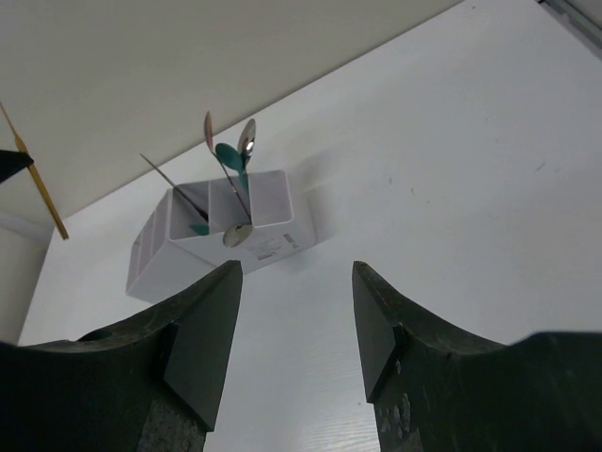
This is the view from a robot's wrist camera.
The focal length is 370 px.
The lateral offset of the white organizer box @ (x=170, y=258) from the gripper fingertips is 17.7 centimeters left.
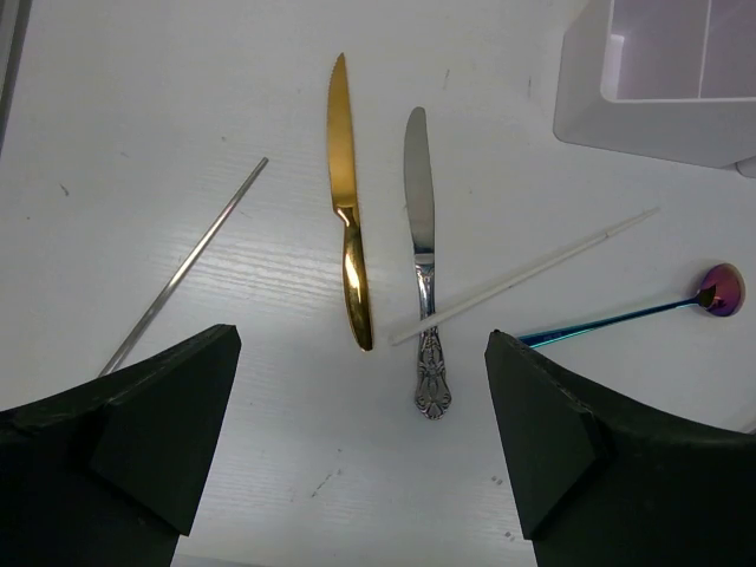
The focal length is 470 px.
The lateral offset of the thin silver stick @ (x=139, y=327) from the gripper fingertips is 16.3 centimeters left.
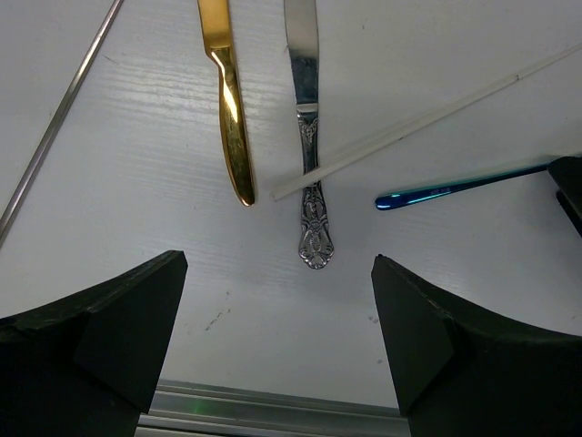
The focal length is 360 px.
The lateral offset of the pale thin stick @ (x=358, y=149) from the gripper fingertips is 5.2 centimeters right.
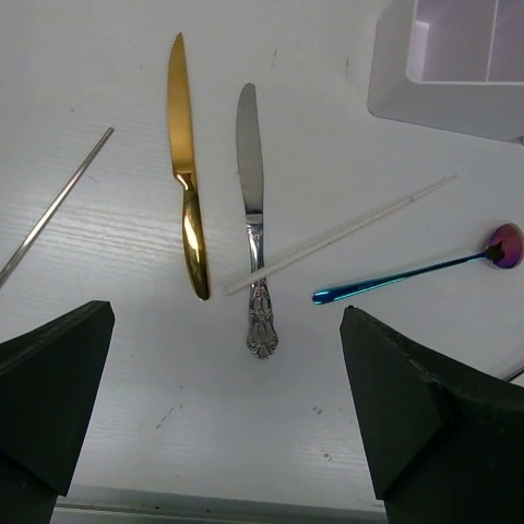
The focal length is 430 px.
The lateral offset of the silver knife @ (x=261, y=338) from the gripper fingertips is 2.2 centimeters right.
